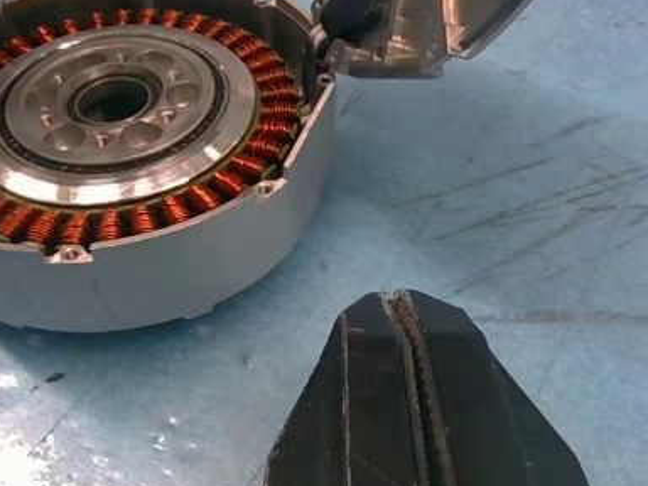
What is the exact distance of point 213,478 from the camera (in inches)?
4.65

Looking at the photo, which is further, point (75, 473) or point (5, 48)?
point (5, 48)

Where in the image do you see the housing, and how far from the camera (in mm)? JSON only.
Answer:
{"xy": [105, 161], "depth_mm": 126}

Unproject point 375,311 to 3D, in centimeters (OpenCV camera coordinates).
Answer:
(0.7, 0.9, 9.1)

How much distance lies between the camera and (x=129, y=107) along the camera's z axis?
0.147 metres

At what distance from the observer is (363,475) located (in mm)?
62

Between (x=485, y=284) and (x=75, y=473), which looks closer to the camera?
(x=75, y=473)

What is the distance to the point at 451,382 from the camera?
0.241 ft

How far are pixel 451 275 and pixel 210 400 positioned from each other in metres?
0.058

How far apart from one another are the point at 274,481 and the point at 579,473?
0.097ft

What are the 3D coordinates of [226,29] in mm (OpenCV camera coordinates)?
(-23, -52, 161)

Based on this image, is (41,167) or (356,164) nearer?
(41,167)

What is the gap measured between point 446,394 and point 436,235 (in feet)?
0.278

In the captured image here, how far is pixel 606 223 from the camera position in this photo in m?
0.157

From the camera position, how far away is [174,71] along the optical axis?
0.476ft

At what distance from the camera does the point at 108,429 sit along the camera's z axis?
0.123 metres

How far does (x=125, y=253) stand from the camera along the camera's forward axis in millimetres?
108

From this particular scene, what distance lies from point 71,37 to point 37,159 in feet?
0.135
